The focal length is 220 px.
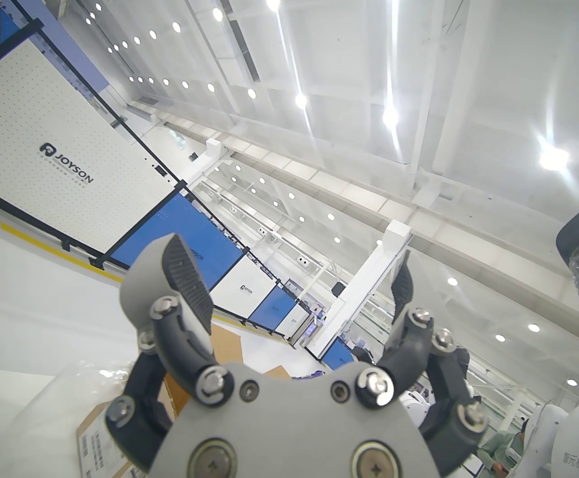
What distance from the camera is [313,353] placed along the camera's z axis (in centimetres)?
736.5

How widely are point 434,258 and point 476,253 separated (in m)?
1.451

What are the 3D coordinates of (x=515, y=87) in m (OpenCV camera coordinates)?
(5.408, -3.747, 4.669)

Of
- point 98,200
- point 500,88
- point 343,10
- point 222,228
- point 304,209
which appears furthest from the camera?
point 304,209

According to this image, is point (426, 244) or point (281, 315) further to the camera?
point (426, 244)

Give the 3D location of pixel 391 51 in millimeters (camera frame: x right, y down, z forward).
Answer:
(2817, -5612, 6122)

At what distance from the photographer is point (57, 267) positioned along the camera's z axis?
1551mm

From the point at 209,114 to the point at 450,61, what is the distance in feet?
41.672

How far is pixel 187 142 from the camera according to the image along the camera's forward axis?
546.39 inches

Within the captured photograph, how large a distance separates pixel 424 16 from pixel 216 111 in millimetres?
11342

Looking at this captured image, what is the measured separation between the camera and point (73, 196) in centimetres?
170.8

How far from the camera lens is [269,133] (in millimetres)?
11336

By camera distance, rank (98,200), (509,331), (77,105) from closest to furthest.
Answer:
(77,105), (98,200), (509,331)

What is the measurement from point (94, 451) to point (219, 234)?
9.254 ft

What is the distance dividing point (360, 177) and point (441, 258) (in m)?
4.677

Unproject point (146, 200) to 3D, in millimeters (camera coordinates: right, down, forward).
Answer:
(-1514, -387, 2135)

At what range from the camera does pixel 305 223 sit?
44.355ft

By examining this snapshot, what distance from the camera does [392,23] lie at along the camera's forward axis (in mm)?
5579

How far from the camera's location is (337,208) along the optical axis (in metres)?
10.400

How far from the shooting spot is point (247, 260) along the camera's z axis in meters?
3.583

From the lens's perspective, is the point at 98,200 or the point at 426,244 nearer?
the point at 98,200

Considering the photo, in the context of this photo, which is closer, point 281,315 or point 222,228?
point 222,228

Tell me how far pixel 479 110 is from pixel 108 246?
859.0 centimetres
